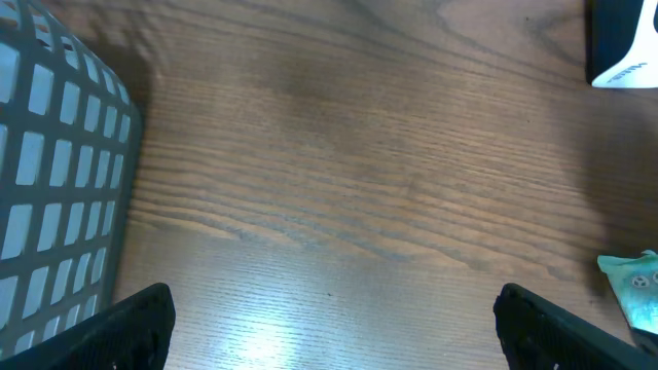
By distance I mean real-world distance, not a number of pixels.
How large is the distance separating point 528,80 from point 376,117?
162 millimetres

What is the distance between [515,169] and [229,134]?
0.925 feet

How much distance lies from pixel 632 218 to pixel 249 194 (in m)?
0.383

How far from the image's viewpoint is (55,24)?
18.1cm

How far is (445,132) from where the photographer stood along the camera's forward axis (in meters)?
0.329

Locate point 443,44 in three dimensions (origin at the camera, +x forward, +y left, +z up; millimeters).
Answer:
(334, -113, 142)

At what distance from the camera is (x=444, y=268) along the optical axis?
32.1 centimetres

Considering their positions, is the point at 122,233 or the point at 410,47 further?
the point at 410,47

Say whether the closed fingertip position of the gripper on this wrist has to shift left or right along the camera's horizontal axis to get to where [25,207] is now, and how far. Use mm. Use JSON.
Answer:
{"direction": "left", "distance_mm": 151}

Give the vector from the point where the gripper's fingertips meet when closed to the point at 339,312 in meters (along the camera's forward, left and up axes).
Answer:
(0.219, -0.009, -0.086)

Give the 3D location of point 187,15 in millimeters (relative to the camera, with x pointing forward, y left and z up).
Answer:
(322, 140, 165)

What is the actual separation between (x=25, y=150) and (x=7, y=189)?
2.0cm

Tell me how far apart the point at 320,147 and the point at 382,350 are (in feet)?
0.663

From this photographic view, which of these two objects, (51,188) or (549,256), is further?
(549,256)

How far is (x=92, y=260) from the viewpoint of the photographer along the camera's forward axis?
24.0cm

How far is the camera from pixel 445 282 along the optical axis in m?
0.321

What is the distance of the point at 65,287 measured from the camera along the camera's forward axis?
21.0cm

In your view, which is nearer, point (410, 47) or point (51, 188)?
point (51, 188)

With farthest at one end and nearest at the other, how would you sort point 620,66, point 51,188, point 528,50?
point 528,50 > point 620,66 > point 51,188

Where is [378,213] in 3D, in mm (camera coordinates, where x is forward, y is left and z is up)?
(321, -45, -26)

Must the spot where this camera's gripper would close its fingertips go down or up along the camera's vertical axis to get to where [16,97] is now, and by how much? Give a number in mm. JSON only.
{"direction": "up", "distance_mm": 74}

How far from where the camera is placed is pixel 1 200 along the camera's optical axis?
149 mm

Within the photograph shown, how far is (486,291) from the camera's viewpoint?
1.057 ft

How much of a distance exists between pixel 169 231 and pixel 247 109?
13.6 cm

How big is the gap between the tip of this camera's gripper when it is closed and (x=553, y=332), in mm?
54

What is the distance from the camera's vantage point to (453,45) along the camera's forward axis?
0.334m

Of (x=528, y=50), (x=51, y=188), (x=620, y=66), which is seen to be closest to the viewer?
(x=51, y=188)
